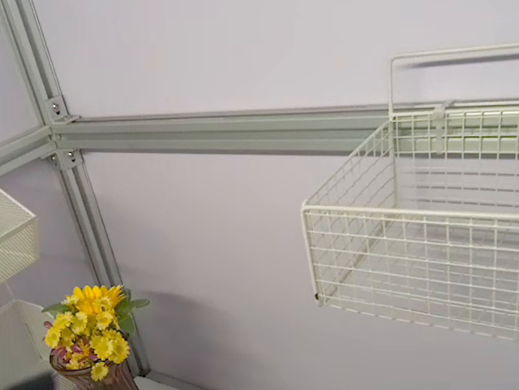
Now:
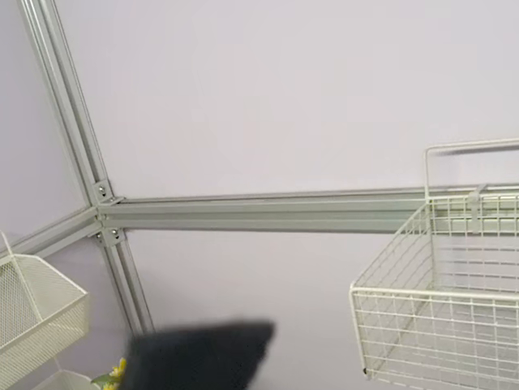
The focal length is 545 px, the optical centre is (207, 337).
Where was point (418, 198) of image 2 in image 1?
[381, 115]
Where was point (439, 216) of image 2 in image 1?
[403, 135]
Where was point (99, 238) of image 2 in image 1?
[53, 160]
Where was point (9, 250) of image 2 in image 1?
out of view
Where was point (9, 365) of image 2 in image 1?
out of view
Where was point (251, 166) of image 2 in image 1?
[211, 81]
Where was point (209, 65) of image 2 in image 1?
out of view
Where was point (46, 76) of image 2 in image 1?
out of view
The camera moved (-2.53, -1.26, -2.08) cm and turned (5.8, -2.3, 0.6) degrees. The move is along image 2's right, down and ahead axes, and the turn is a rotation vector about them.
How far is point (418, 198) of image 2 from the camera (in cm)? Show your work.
Same point in image 1: (381, 115)
Lens distortion: small, but non-square pixels can throw off triangulation
Estimated depth ≈ 49.3 cm
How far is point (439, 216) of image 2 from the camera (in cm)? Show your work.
Same point in image 1: (403, 135)
Lens distortion: small, but non-square pixels can throw off triangulation
Estimated depth ≈ 49.2 cm
